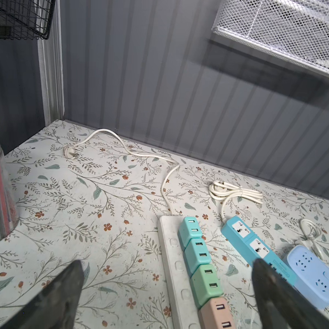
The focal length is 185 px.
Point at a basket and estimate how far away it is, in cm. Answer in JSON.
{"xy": [316, 37], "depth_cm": 42.9}
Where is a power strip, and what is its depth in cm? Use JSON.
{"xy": [172, 265], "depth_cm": 31.7}
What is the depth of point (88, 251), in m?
0.33
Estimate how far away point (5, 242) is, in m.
0.30
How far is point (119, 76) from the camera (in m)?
0.58
